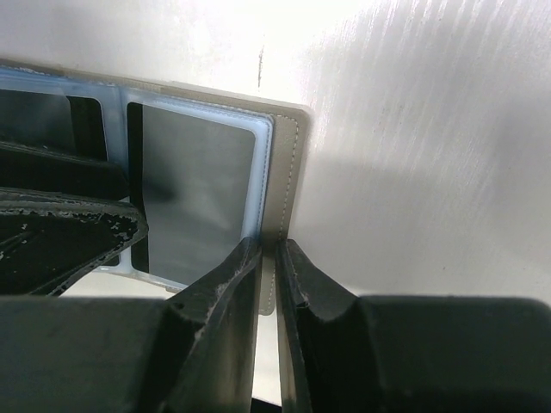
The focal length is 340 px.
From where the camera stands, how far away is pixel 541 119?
4.35 inches

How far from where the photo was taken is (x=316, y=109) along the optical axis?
12.4cm

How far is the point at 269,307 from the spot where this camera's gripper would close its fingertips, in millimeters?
40

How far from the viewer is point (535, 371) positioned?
0.098 ft

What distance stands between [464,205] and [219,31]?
0.366 ft

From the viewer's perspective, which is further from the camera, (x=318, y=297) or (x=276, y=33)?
(x=276, y=33)

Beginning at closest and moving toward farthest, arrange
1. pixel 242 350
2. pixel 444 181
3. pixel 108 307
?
pixel 108 307
pixel 242 350
pixel 444 181

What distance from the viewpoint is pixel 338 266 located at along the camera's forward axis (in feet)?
0.501

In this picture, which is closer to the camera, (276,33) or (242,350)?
(242,350)

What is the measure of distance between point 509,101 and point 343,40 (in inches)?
2.29

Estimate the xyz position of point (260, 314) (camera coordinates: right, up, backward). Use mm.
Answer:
(-7, -57, -173)

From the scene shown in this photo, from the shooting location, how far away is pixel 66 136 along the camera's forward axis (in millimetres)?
141

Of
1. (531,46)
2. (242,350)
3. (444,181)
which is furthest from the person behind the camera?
(444,181)

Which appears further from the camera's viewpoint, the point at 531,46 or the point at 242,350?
the point at 531,46

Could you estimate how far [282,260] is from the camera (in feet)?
0.383

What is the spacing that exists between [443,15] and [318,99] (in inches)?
1.80

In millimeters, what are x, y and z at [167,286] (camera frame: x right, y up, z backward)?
(-55, -43, -175)

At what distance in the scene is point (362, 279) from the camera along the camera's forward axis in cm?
15.3

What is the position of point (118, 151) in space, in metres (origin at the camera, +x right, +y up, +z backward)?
(-0.065, 0.022, -0.142)

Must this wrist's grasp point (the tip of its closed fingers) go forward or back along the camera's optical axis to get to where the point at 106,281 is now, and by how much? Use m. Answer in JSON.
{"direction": "forward", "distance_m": 0.038}

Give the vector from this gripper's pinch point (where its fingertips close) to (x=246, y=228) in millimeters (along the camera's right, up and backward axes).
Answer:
(-9, 8, 2)

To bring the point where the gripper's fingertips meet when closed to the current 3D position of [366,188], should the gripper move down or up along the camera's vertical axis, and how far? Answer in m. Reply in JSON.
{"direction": "up", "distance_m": 0.025}

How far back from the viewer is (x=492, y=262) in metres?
0.136

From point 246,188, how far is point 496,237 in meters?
0.101

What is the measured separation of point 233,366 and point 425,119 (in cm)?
10.2

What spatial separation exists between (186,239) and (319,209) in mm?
63

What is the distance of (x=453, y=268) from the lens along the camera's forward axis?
0.141 metres
